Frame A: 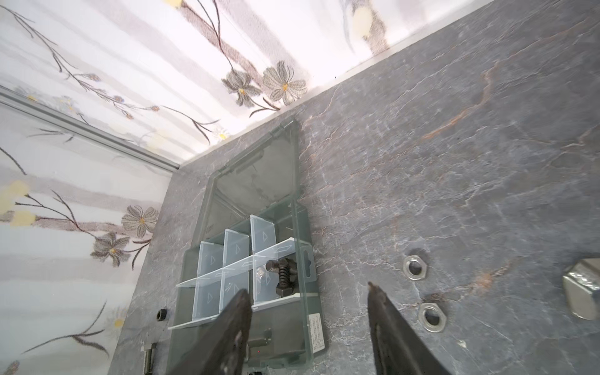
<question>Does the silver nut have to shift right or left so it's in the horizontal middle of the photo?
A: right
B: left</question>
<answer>B</answer>
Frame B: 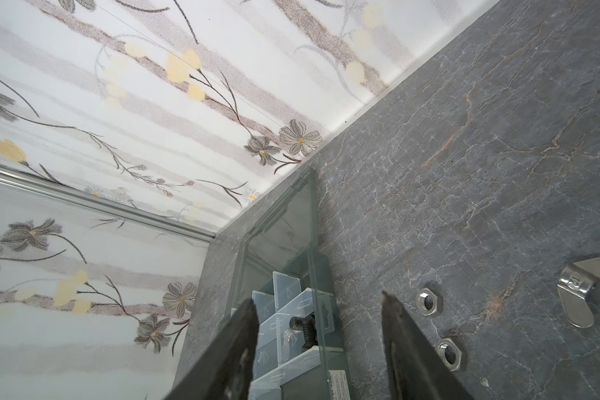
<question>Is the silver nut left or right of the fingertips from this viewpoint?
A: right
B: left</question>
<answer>A</answer>
